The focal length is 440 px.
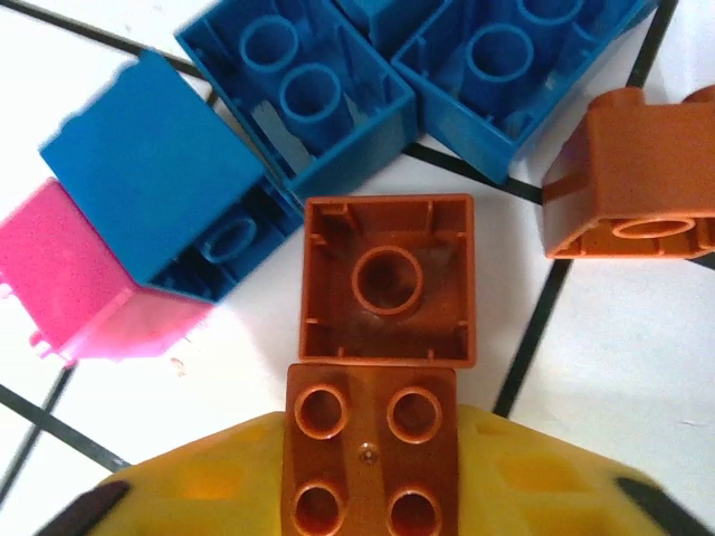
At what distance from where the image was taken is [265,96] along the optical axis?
104 mm

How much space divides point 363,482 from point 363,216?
4.8cm

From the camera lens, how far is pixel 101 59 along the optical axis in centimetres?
12.9

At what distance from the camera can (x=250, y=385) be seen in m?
0.10

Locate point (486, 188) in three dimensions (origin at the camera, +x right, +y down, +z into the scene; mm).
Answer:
(31, -20, 105)

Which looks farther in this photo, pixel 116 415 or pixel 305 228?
pixel 116 415

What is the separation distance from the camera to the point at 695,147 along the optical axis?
0.228 feet

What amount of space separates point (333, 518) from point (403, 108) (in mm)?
77

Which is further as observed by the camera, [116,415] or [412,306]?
[116,415]

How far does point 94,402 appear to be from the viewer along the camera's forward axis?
10.9 cm

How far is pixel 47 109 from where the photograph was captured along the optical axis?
0.421 ft

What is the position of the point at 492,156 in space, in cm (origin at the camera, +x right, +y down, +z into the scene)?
(2.8, -2.4, 9.1)

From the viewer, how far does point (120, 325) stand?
8.6 centimetres

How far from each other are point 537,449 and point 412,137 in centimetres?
7.0

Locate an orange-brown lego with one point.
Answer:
[374, 458]

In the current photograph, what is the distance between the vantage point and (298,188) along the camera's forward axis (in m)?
0.09

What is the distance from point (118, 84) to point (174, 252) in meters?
0.04
